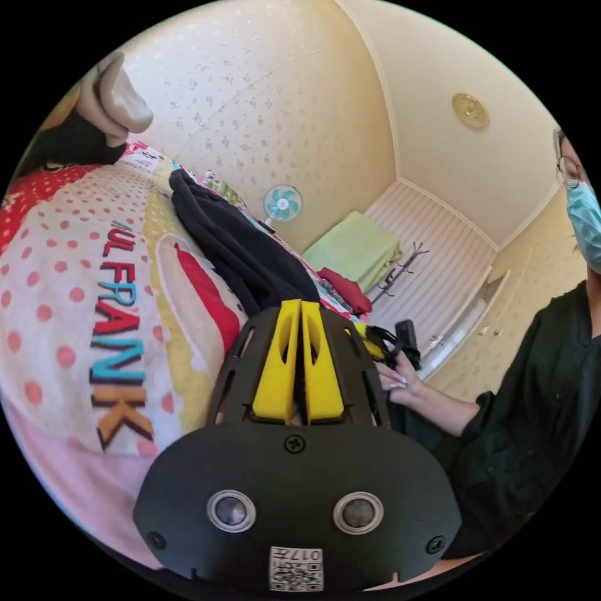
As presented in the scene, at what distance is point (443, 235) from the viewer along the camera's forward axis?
220.9cm

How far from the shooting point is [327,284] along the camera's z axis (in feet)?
3.567

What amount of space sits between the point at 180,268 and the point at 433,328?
292.8cm

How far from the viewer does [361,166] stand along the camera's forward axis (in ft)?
6.452

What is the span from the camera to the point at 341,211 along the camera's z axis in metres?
2.469

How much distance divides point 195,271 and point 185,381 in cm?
10.7

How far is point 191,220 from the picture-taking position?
0.192 metres

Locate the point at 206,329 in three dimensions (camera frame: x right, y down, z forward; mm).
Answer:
(-57, 14, 94)

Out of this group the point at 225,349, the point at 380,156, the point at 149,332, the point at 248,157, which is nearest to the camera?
the point at 149,332

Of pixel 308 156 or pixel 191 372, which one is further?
pixel 308 156

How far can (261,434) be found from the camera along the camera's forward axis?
48 mm

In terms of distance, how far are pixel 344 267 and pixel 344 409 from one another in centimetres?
247.5

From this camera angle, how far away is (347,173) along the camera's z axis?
6.395 ft

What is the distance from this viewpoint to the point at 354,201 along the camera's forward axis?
2466 mm

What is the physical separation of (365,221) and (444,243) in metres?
1.373

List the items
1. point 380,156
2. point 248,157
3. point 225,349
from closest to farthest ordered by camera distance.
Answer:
point 225,349 < point 248,157 < point 380,156

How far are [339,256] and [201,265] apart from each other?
247.2cm

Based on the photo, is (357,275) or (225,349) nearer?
(225,349)

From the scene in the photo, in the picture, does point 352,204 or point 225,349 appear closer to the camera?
point 225,349

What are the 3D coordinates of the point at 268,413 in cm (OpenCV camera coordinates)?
(-1.3, 4.1, 6.0)

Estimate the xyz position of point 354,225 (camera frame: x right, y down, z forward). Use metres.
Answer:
(0.785, -1.261, 2.507)

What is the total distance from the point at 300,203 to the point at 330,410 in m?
1.804

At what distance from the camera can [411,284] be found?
2406 mm
